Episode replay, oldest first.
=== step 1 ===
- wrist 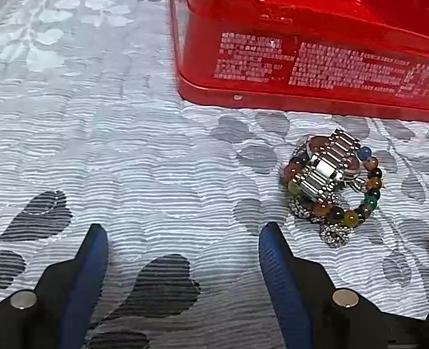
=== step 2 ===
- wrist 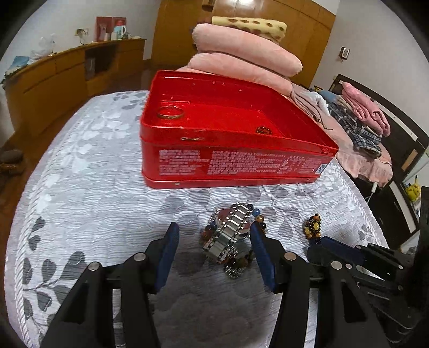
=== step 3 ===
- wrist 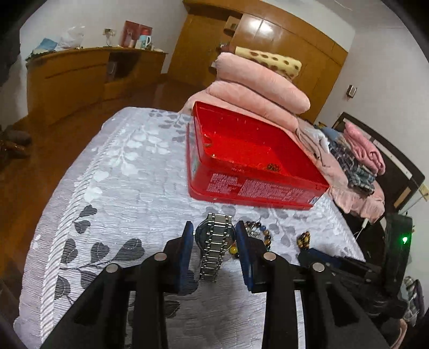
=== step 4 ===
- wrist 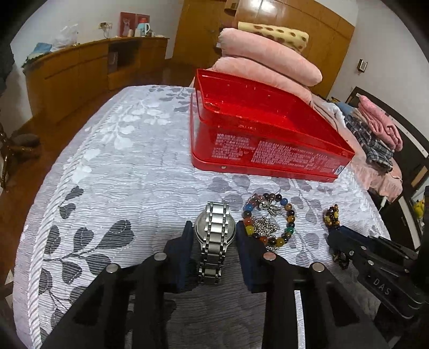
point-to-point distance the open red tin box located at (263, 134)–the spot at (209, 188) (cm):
7.3
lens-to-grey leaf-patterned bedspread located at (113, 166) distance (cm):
14.9
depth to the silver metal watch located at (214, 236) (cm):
10.4
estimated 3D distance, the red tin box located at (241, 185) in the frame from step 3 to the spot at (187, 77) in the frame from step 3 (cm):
391.2
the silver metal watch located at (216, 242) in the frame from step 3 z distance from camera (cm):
12.2
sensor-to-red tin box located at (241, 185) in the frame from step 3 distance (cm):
20.4
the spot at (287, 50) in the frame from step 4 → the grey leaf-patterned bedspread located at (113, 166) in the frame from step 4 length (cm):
102.3
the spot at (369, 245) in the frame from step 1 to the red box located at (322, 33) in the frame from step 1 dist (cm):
10.8
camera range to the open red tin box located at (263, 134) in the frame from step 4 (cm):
14.7
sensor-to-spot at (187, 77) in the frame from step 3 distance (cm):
320.4
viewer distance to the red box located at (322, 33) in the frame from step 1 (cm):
16.9
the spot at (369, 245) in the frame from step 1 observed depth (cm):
15.7
